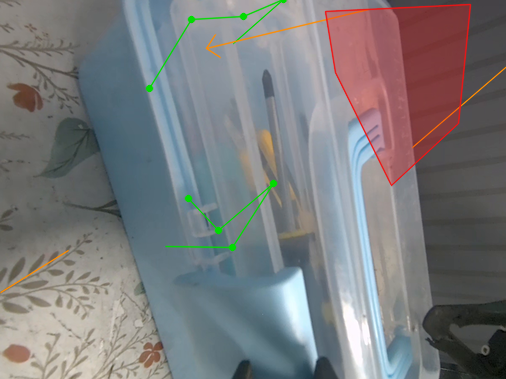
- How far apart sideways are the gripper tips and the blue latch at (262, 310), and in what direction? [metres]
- Left: 0.005 meters.
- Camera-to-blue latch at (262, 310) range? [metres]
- 0.086 meters.
